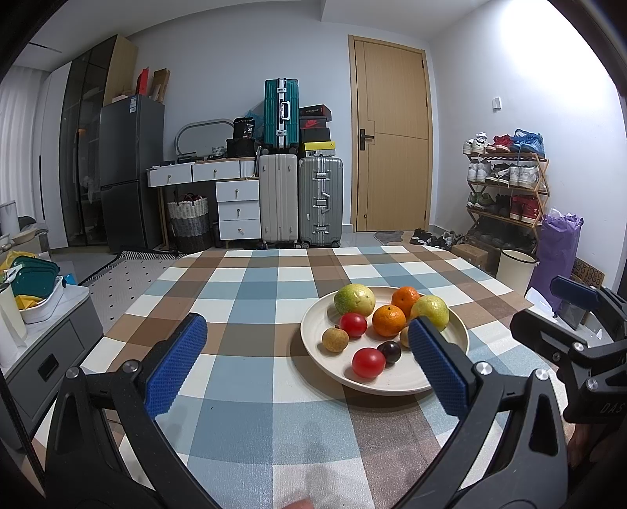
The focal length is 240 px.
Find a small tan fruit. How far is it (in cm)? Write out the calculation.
Location: (334, 338)
Edge pixels: (326, 348), (343, 330)
Size in pixels = sqrt((343 - 326)^2 + (348 - 330)^2) = 25 px
True size: about 3.2 cm
Distance from the camera = focal length * true size / size in pixels = 240 * 3.2 / 25 = 30.7 cm
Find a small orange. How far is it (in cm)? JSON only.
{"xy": [388, 318], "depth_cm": 32.3}
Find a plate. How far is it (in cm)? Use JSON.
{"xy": [403, 377], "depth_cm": 25.2}
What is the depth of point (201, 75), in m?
2.183
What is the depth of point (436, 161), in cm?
268.6
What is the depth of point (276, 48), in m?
2.130
